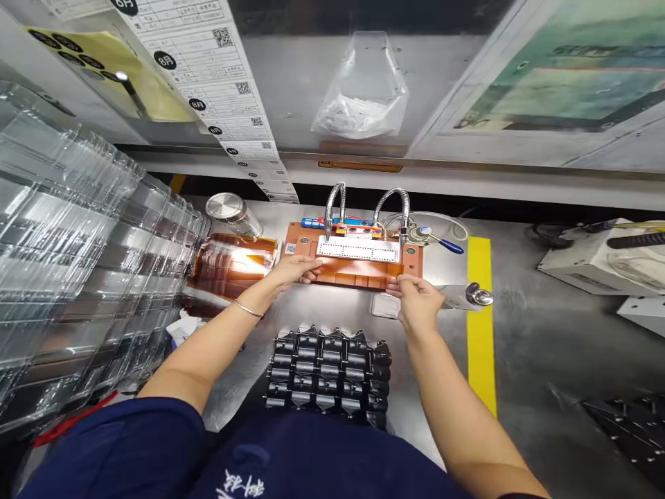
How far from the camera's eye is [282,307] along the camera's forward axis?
2.152ft

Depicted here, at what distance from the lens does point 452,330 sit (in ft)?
1.83

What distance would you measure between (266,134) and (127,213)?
0.870ft

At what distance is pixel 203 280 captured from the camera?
1.631ft

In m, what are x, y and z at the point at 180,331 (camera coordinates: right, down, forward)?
(-0.332, 0.240, 0.428)

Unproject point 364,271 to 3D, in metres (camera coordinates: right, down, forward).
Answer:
(0.055, 0.053, 0.422)

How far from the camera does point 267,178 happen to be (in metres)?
0.47

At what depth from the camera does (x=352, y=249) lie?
18.50 inches

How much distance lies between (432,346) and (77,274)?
1.669 feet

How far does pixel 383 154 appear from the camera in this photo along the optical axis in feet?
1.15

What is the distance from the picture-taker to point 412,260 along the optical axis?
0.51m

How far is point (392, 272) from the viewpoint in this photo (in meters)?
0.49

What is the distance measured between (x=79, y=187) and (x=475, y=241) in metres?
0.78

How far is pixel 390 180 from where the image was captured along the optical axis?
48.6 cm

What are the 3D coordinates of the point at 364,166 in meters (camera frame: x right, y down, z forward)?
(0.053, -0.194, 0.397)

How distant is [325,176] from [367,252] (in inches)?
8.96

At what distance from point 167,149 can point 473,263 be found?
0.77 metres

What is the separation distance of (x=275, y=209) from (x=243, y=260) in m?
0.21
